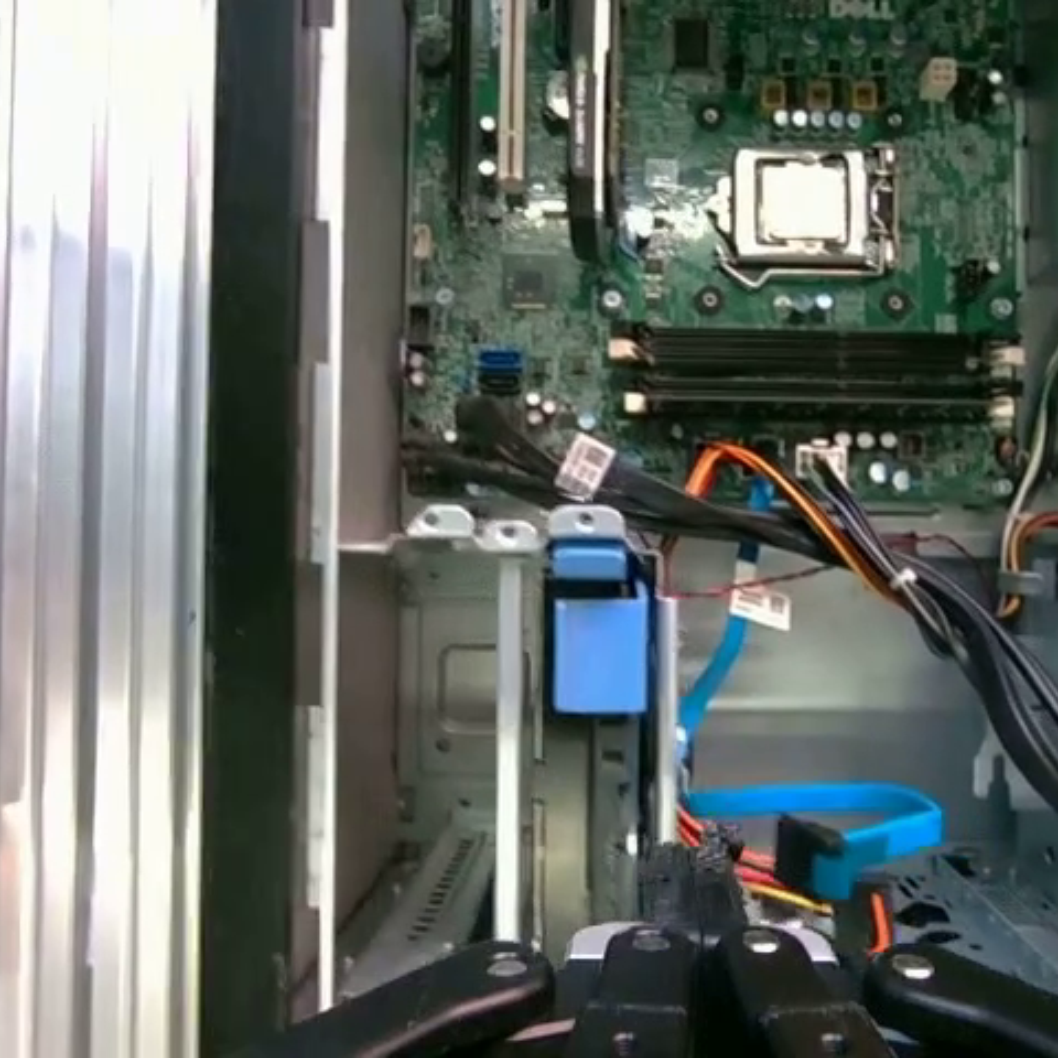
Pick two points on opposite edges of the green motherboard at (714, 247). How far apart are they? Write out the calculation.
Physical size ≈ 24.2 cm
Endpoints: (413, 243), (1017, 253)
Apparent size = √((1017 − 413)² + (253 − 243)²) = 604 px
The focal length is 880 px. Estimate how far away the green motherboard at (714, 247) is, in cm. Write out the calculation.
Distance from the camera = focal length × physical size ÷ apparent size = 880 × 24.2 ÷ 604 = 35.3 cm
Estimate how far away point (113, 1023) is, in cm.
35.7
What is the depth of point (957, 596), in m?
0.289
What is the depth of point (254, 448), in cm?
18.7
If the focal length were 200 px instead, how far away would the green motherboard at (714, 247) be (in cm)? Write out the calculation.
Distance from the camera = focal length × physical size ÷ apparent size = 200 × 24.2 ÷ 604 = 8.0 cm
